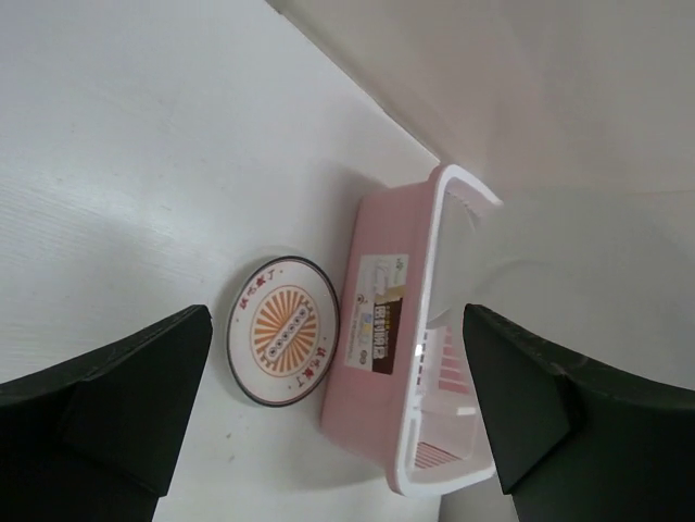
Work out how far the surface at 636,17 is from the camera's viewpoint. Answer in a sentence. From the lens, the surface at 636,17 is about 43.6 centimetres away.
What's the camera depth reading for the printed label seen at 380,315? Answer in a sentence. The estimated depth of the printed label seen at 380,315 from the camera is 53.8 centimetres.
Pick the nearer of the surface at 391,447 and the surface at 103,407. Answer in a sentence. Of the two, the surface at 391,447 and the surface at 103,407, the one nearest the camera is the surface at 103,407.
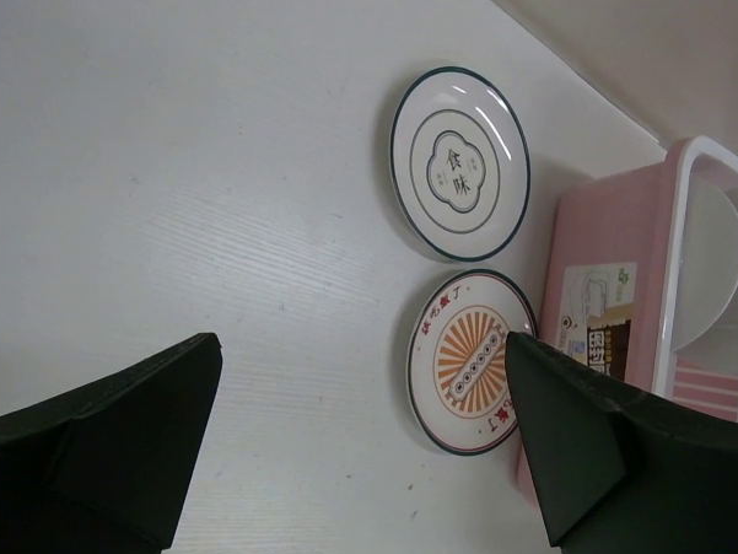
Work out how far the surface at 219,430 is from the camera's viewpoint. Answer in a sentence. From the lens, the surface at 219,430 is about 33.7 centimetres away.
What's the camera depth reading for the white plate seen at 461,161? Answer in a sentence. The estimated depth of the white plate seen at 461,161 from the camera is 46.3 centimetres.
Pick the nearer of the surface at 147,25 and the surface at 11,553. Answer in a sentence. Of the two, the surface at 147,25 and the surface at 11,553, the one nearest the camera is the surface at 11,553.
